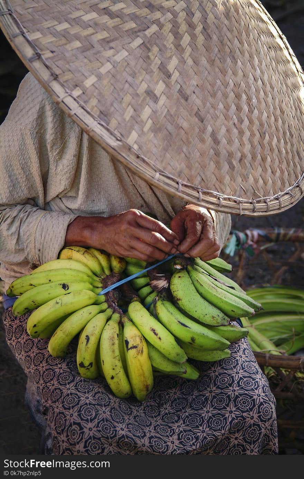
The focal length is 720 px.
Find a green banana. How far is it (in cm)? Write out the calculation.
Pixel: (48, 279)
Edges: (9, 286), (99, 281)
Size in pixels = sqrt((99 - 9)^2 + (286 - 281)^2) = 90 px
True size: about 14.5 cm
Depth = focal length * true size / size in pixels = 720 * 14.5 / 90 = 116.0 cm
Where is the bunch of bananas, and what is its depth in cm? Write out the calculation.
Pixel: (133, 315)
Edges: (14, 305), (246, 328)
Size in pixels = sqrt((246 - 14)^2 + (328 - 305)^2) = 233 px
True size: about 36.7 cm
Depth = focal length * true size / size in pixels = 720 * 36.7 / 233 = 113.4 cm
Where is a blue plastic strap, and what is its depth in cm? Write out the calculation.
Pixel: (133, 276)
Edges: (98, 293), (176, 255)
Size in pixels = sqrt((176 - 98)^2 + (293 - 255)^2) = 87 px
True size: about 13.9 cm
Depth = focal length * true size / size in pixels = 720 * 13.9 / 87 = 115.0 cm
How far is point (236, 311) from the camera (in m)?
1.153
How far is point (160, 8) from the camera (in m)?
1.067
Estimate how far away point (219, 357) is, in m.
1.177
